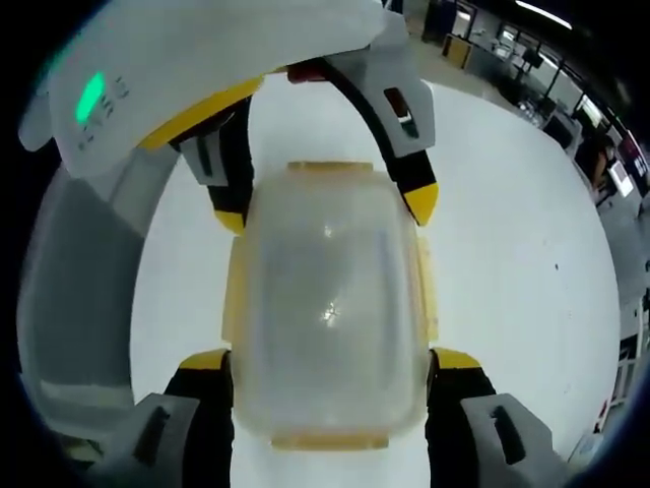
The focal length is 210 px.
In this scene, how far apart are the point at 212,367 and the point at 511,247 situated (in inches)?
12.70

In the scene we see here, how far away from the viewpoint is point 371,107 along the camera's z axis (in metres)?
0.068

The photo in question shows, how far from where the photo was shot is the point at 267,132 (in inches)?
10.60

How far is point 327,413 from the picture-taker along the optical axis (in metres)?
0.101

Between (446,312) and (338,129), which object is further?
(338,129)

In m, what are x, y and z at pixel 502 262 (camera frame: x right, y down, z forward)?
(0.209, 0.013, 0.198)

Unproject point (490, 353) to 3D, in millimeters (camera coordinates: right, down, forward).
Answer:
(169, 107, 160)

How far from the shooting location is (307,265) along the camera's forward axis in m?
0.134

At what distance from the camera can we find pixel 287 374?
0.362 feet

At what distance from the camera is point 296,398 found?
105 millimetres

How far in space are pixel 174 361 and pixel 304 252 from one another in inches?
7.06

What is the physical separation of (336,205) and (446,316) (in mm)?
145

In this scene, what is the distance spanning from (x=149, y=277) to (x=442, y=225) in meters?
0.341

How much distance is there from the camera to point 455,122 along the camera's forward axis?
0.996ft

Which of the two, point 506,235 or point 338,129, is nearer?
point 506,235

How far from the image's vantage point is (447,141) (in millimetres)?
274

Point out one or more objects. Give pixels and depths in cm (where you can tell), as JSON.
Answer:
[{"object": "latch", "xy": [237, 296]}, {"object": "container", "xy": [330, 305], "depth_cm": 12.6}]

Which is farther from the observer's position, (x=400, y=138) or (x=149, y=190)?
(x=149, y=190)
